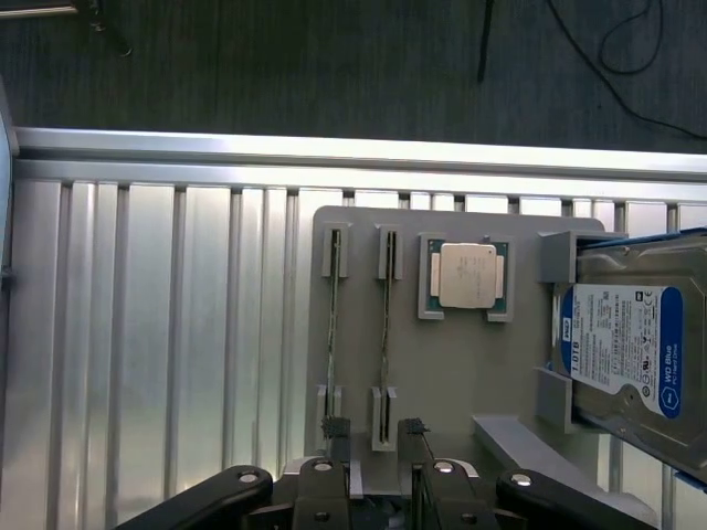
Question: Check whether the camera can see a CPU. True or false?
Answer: true

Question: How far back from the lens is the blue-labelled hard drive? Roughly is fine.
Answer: 22 centimeters

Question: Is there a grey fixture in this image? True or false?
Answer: true

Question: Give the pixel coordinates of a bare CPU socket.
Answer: I'd need a view that shows the bare CPU socket, and this one doesn't.

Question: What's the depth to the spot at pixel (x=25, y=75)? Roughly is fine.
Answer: 112 centimeters

